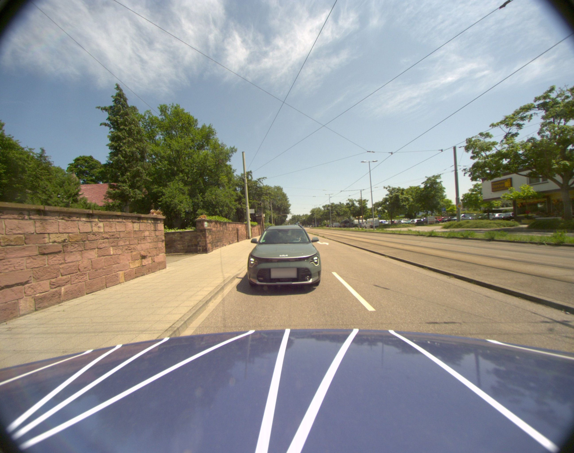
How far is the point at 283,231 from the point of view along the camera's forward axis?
6327mm

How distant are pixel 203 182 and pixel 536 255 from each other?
119ft

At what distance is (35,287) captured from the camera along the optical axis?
3.69 m

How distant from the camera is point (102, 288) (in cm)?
499

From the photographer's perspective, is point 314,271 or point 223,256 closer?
point 314,271

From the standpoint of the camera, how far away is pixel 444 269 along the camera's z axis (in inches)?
259

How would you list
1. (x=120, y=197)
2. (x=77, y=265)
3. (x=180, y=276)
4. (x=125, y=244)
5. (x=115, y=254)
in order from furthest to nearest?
(x=120, y=197), (x=180, y=276), (x=125, y=244), (x=115, y=254), (x=77, y=265)

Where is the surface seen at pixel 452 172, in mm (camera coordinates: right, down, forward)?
(21053, -7218, 25770)

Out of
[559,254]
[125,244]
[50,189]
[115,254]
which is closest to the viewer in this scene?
[115,254]

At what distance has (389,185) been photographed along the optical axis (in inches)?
1794

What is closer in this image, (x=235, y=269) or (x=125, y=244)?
(x=125, y=244)

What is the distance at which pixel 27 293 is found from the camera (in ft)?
11.7

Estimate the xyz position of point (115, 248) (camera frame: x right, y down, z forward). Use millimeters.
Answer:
(-4656, 541, 5431)

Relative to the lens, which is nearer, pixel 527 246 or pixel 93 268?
pixel 93 268

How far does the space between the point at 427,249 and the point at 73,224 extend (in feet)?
45.5

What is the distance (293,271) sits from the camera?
4.37 meters

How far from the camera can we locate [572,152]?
1612 centimetres

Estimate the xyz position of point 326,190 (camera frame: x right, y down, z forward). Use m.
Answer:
(4.72, -4.70, 24.91)

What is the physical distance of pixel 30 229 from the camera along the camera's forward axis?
12.1 feet

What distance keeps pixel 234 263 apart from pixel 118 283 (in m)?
4.27

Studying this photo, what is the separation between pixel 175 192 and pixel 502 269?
26.4 meters

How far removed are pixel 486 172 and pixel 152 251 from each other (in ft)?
100

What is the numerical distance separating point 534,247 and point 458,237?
14.2 ft
